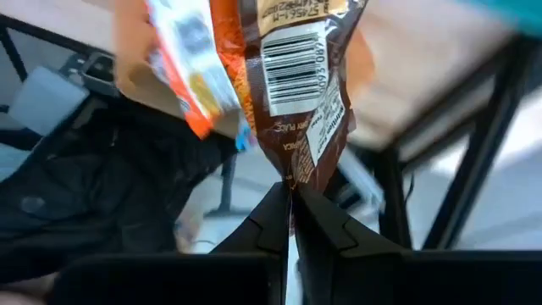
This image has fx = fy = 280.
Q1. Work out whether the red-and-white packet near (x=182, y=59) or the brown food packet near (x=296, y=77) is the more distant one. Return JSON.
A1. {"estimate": "red-and-white packet"}

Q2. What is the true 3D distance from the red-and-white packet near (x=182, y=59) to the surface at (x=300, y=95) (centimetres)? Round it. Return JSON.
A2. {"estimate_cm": 16}

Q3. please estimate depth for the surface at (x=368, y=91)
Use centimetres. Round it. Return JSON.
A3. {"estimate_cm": 36}

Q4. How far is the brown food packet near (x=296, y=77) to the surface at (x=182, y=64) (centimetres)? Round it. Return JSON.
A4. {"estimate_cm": 15}

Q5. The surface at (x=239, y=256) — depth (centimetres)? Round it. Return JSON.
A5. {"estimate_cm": 4}

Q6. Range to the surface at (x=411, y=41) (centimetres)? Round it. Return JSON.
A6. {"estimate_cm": 30}

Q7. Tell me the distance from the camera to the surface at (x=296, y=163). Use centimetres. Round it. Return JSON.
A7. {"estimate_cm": 10}

